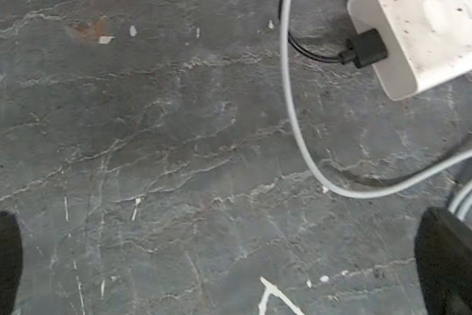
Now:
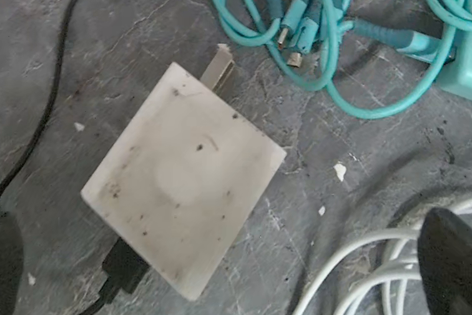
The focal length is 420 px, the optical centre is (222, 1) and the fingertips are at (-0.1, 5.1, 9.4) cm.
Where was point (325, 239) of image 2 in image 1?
out of view
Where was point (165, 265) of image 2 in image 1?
[412, 57]
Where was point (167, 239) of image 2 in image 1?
[419, 44]
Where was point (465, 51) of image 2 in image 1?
out of view
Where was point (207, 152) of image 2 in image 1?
[463, 15]
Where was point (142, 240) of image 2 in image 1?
[402, 34]
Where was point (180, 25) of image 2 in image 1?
out of view
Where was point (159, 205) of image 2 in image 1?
[420, 23]
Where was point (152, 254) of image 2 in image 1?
[406, 46]
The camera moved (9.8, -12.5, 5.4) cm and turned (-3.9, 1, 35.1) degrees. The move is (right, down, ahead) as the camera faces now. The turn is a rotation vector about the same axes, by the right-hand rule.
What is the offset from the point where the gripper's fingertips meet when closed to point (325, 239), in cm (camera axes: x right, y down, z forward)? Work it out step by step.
Match in image 1: out of view, so can't triangulate
Depth ≈ 16.7 cm
Right of the camera ≈ 4.1 cm
Down from the camera ≈ 8.9 cm
Offset = (right, down, depth) − fingertips = (4.1, 8.9, 16.7) − (-0.1, 5.1, 9.4) = (4.2, 3.8, 7.3) cm
Between the fingers? no
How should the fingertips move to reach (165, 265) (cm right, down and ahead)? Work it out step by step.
Match in image 1: (412, 57)
Lens distortion: small
Corrected for the turn = (412, 57) rotated by (3.9, -1, -35.1) degrees = (393, -87)
Disparity in y = -87 − 265 = -352 px
Pixels from centre = -87 − 1 = -88 px
Depth = (focal length × move down − pixels from centre × move ahead) / disparity = (420 × (-12.5) − (-88) × 5.4) / (-352) = (-5250 − (-475.2)) / (-352) = -4774.8 / (-352) = 13.6 cm
Right of the camera ≈ -1.9 cm
Down from the camera ≈ 8.0 cm
Offset = (right, down, depth) − fingertips = (-1.9, 8.0, 13.6) − (-0.1, 5.1, 9.4) = (-1.8, 2.9, 4.2) cm
Between the fingers? no
